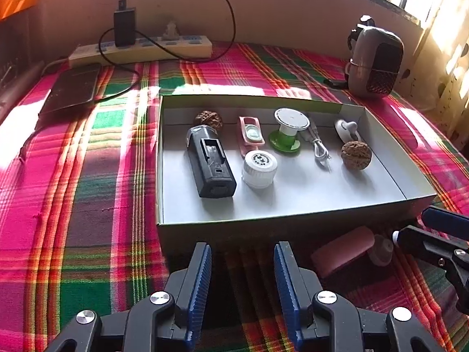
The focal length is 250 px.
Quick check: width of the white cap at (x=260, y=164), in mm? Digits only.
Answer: 25
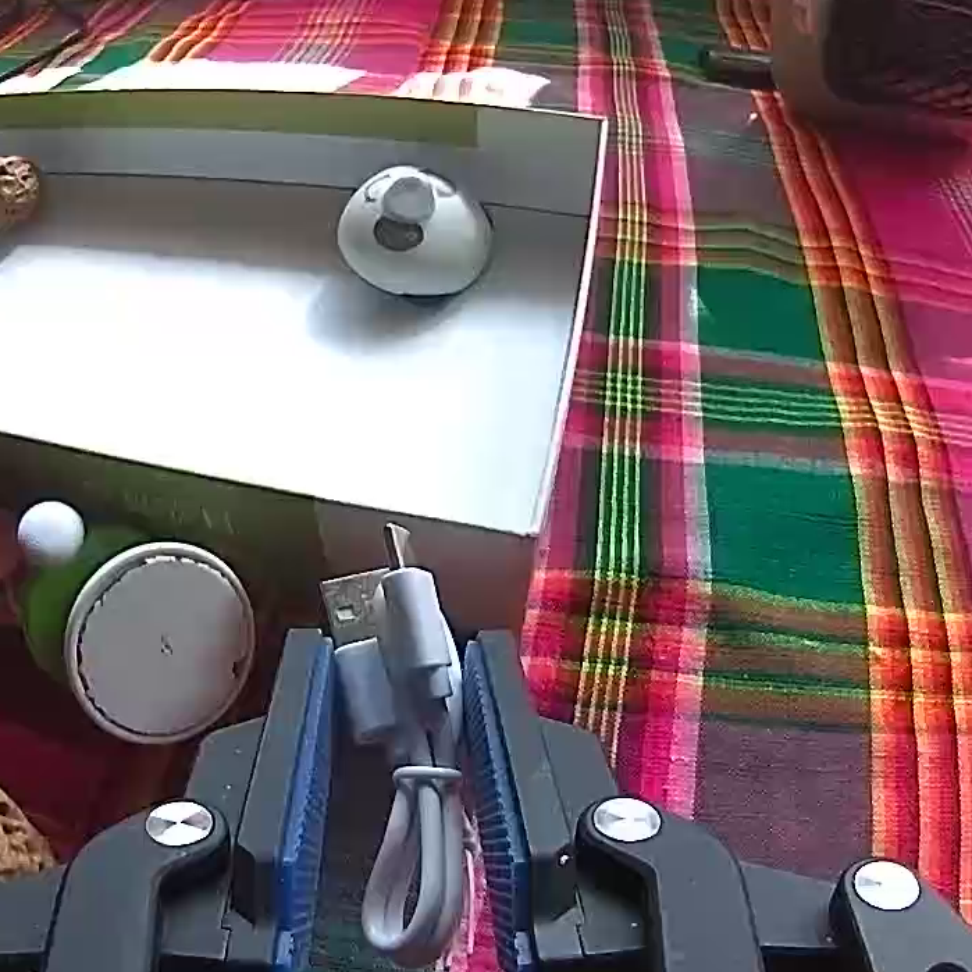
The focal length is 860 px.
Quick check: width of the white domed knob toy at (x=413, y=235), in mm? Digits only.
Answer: 41
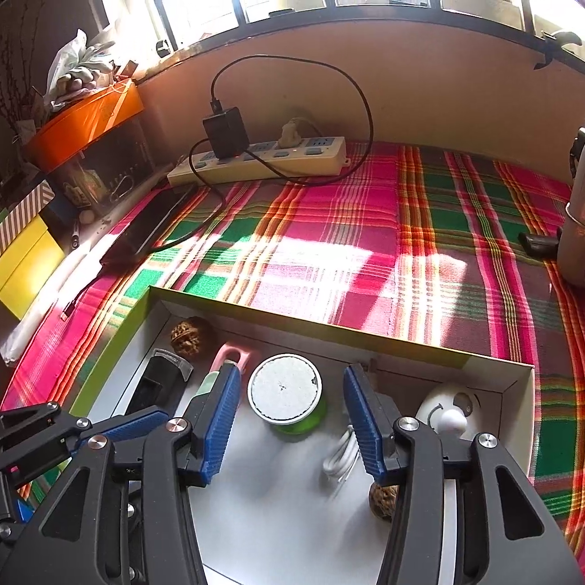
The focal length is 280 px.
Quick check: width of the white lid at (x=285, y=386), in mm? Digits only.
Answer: 34
